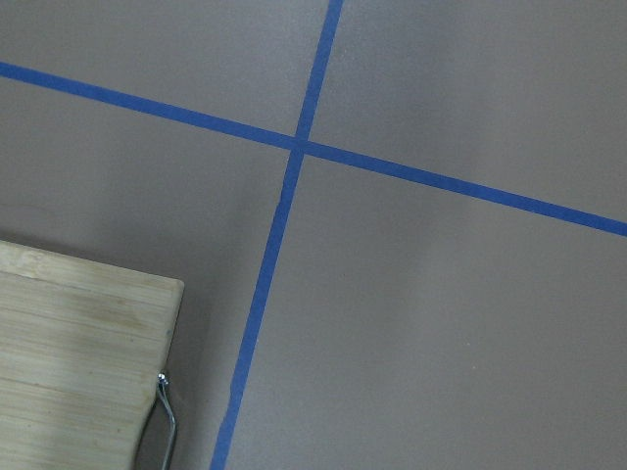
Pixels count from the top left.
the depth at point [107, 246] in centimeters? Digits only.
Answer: 32.1
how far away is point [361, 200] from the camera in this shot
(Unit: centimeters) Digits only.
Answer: 33.6
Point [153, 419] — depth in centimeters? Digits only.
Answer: 31.5
